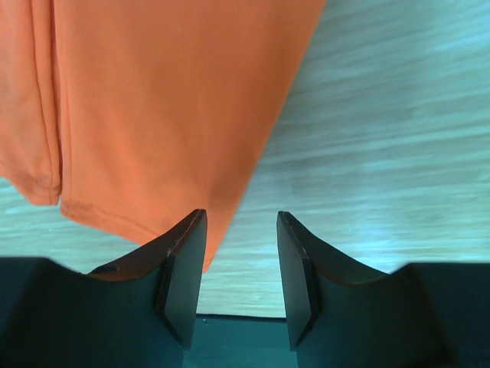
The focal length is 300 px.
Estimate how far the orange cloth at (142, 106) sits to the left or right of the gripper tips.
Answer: Left 50 mm
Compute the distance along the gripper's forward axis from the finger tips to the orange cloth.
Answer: Around 44 mm
